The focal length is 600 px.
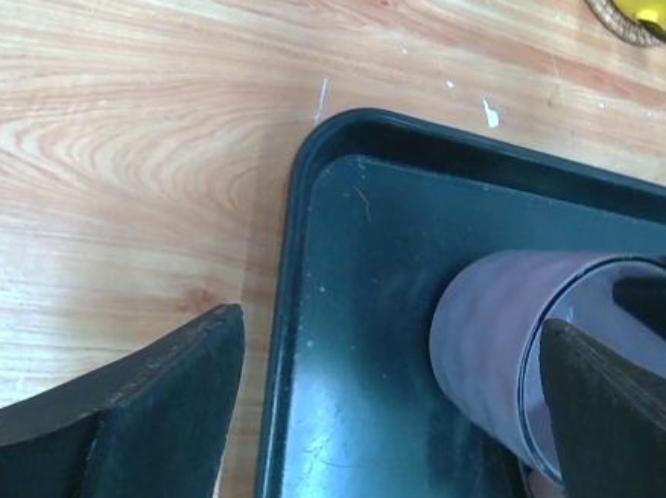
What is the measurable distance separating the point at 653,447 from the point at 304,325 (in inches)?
7.42

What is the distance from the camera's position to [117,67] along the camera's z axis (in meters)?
0.242

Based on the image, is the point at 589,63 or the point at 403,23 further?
the point at 589,63

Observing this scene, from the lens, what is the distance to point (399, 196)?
0.280m

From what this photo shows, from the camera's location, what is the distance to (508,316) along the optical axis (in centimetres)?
21.2

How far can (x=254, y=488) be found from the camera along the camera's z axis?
0.739ft

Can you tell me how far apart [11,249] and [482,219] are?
0.671 ft

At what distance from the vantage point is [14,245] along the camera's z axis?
0.225 m

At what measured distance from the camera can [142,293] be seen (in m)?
0.238

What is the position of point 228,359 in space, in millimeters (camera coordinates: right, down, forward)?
(-24, 26, 142)

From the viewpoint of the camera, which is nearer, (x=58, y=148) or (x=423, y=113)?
(x=58, y=148)

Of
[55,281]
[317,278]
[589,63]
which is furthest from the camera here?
[589,63]

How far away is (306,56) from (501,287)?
13.5cm

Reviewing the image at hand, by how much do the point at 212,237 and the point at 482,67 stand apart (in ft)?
0.545

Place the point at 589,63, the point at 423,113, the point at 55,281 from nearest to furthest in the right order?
the point at 55,281 < the point at 423,113 < the point at 589,63

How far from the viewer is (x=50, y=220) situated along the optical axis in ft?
0.752

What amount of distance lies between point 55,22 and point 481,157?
18.6 cm

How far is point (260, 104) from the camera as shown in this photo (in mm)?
262

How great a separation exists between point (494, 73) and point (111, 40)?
185mm

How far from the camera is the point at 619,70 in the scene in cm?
34.1

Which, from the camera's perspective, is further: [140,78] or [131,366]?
[140,78]

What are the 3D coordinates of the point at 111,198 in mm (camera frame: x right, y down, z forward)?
(-85, -20, 237)

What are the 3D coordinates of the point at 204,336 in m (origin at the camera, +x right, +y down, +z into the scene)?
(-0.026, 0.018, 0.126)
